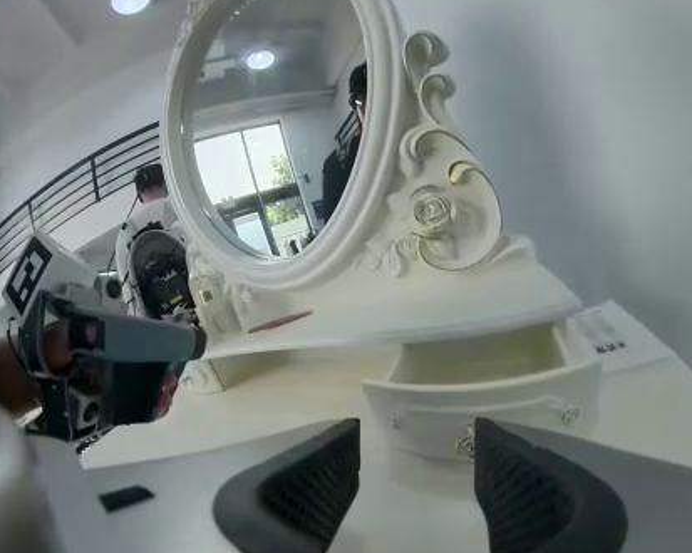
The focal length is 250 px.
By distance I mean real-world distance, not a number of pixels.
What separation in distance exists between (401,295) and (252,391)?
31.1 centimetres

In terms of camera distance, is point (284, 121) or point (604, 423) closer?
point (604, 423)

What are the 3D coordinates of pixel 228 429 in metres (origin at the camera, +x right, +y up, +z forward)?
(-0.184, -0.218, 0.337)

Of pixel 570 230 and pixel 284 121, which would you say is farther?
pixel 284 121

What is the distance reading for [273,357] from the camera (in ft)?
1.67

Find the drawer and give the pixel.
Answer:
(481, 377)

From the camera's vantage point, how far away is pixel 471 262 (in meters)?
0.29

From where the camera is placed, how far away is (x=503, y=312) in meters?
0.18

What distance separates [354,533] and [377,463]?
6.3 cm

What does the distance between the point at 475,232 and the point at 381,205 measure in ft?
0.41

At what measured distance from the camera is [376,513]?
0.14 m

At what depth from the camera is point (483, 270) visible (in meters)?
0.29

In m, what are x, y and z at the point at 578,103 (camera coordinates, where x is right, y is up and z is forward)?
(0.350, 0.302, 0.259)

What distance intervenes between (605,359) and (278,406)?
421 mm

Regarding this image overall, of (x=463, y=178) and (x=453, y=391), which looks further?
(x=463, y=178)

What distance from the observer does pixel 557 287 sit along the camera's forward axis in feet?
0.59

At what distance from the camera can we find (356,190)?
33.0cm

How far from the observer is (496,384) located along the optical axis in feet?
0.42
